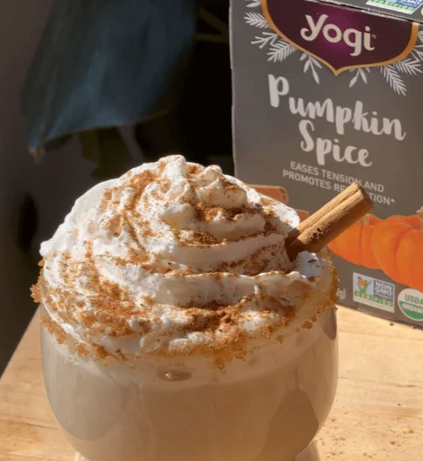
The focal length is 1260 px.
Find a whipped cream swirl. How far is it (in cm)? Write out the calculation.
Position in the image: (179, 264)
Edges: (43, 261), (331, 269)
Size in pixels = √((331 − 43)² + (269 − 261)²) = 288 px
Actual size ≈ 8.3 cm
Depth = focal length × actual size ÷ size in pixels = 1260 × 8.3 ÷ 288 = 36.3 cm
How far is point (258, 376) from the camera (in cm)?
35.4
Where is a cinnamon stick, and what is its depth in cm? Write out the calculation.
Position in the image: (329, 221)
Edges: (287, 253), (366, 193)
Size in pixels = √((366 − 287)² + (253 − 193)²) = 99 px
Actual size ≈ 3.0 cm
Depth = focal length × actual size ÷ size in pixels = 1260 × 3.0 ÷ 99 = 38.2 cm
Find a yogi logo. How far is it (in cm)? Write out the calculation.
Position in the image: (338, 34)
Edges: (304, 27), (374, 47)
Size in pixels = √((374 − 304)² + (47 − 27)²) = 73 px
Actual size ≈ 2.5 cm
Depth = focal length × actual size ÷ size in pixels = 1260 × 2.5 ÷ 73 = 43.2 cm
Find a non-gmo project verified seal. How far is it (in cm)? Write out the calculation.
Position in the image: (373, 292)
Edges: (352, 281), (394, 303)
Size in pixels = √((394 − 352)² + (303 − 281)²) = 47 px
Actual size ≈ 1.8 cm
Depth = focal length × actual size ÷ size in pixels = 1260 × 1.8 ÷ 47 = 48.3 cm
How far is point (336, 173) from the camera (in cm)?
46.8
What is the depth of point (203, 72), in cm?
55.9
